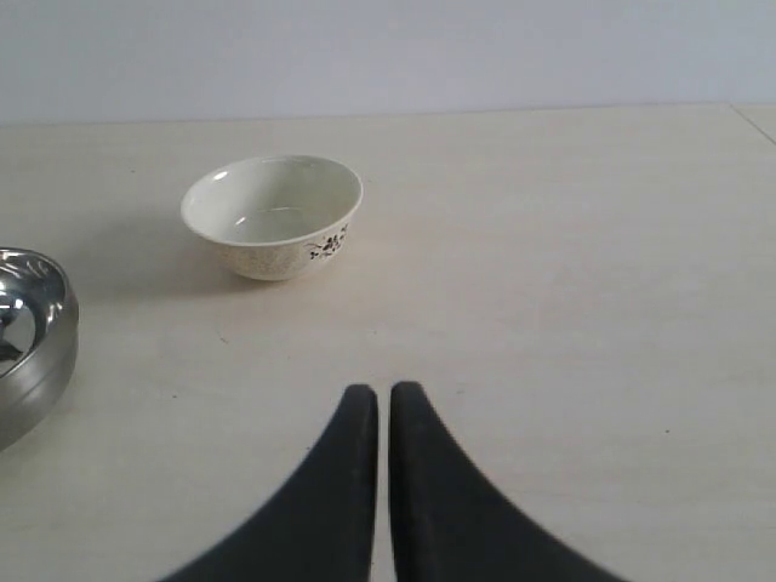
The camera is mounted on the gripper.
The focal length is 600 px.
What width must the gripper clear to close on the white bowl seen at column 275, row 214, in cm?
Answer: 11.0 cm.
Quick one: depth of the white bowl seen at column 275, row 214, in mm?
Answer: 474 mm.
